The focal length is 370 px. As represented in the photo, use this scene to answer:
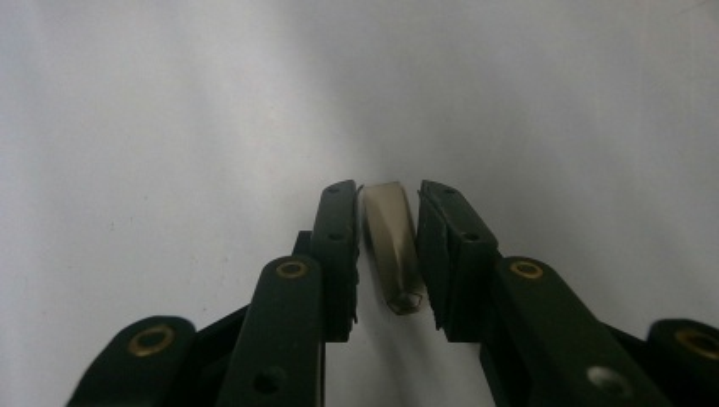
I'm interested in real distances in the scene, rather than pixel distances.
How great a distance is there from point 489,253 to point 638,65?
0.109 m

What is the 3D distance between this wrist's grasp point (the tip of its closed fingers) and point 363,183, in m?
0.016

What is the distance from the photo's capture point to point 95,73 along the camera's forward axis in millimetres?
130

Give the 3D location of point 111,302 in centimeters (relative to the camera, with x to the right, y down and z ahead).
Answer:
(-7.4, 3.0, 10.9)

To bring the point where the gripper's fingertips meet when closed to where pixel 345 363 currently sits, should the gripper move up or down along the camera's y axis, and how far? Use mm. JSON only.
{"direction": "down", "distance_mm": 39}

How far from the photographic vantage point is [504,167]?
119 mm

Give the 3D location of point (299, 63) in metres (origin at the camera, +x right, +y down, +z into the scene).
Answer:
(-0.021, -0.049, 0.130)

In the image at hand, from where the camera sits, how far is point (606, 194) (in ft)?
0.380

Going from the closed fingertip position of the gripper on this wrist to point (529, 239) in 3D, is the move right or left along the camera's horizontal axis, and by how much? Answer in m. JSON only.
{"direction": "right", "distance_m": 0.044}

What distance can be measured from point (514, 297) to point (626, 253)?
0.244 feet

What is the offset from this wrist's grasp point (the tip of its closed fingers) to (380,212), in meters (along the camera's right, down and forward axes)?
(-0.003, -0.004, -0.015)

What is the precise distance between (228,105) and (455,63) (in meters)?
0.080

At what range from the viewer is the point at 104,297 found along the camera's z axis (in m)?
0.110

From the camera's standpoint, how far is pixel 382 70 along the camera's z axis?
12.9 cm

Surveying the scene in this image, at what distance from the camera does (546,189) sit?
117 millimetres

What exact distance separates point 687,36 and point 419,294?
13.5 centimetres

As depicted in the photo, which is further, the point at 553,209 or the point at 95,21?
the point at 95,21

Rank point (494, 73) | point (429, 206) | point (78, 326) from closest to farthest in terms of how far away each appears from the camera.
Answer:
point (429, 206)
point (78, 326)
point (494, 73)

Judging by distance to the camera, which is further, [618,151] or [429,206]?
[618,151]

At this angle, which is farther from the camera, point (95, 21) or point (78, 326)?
point (95, 21)

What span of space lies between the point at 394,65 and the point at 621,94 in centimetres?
7.8

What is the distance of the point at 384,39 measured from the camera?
132mm

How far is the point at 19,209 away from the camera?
0.117 metres

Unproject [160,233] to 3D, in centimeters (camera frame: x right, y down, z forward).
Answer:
(-6.2, 0.9, 11.5)

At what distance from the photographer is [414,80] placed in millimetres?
128

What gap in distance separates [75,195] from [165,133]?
0.113 feet

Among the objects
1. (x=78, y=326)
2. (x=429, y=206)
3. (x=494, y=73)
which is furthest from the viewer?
(x=494, y=73)
